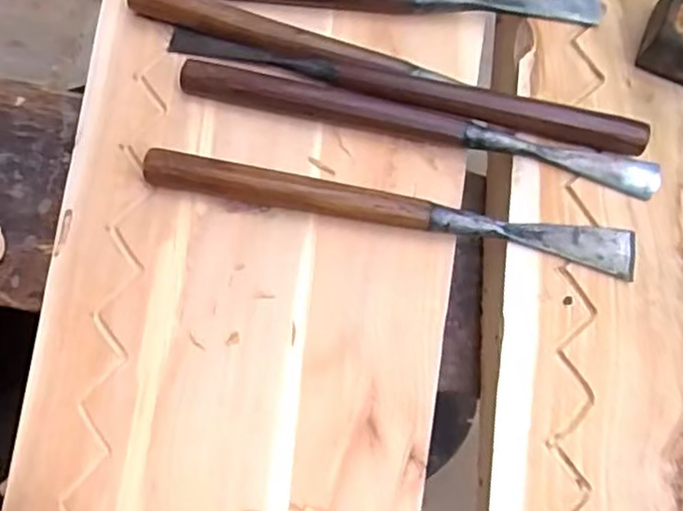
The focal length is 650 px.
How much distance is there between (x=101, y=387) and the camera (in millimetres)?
312

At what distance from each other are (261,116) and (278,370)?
0.139 meters

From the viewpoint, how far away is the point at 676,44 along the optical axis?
34.2cm

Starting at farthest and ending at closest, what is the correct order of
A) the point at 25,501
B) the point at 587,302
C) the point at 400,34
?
1. the point at 400,34
2. the point at 587,302
3. the point at 25,501

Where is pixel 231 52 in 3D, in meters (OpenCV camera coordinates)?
(-0.061, -0.113, 0.361)

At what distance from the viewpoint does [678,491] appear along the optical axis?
0.305m

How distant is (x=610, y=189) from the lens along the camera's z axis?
345 mm

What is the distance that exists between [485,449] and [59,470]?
0.657 ft

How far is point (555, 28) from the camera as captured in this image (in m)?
0.372

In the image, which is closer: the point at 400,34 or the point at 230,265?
the point at 230,265

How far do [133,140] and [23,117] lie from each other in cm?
12.1

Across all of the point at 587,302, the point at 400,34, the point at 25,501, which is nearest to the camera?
the point at 25,501

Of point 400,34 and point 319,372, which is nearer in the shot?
point 319,372

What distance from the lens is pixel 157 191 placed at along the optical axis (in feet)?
1.126

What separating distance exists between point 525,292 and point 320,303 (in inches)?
4.11

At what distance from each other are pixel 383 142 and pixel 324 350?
4.67 inches

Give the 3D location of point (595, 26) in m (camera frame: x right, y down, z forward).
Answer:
(0.145, -0.131, 0.371)

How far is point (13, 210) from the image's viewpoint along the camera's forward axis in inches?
15.77

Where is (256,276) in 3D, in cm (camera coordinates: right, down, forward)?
(-4.4, 1.1, 33.2)

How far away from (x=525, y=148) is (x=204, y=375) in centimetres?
20.2

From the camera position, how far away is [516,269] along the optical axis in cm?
33.1

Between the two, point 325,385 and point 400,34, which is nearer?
point 325,385

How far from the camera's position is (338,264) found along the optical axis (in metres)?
0.336
